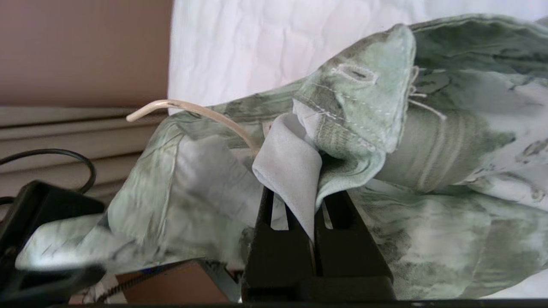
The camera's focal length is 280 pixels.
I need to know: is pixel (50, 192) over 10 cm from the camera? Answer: yes
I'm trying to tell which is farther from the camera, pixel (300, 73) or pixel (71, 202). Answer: Probably pixel (300, 73).
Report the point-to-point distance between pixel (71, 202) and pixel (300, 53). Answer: They're about 36.1 cm apart.
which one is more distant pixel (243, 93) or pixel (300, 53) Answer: Pixel (243, 93), it's more distant.
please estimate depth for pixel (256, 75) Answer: I'd estimate 50.8 cm.
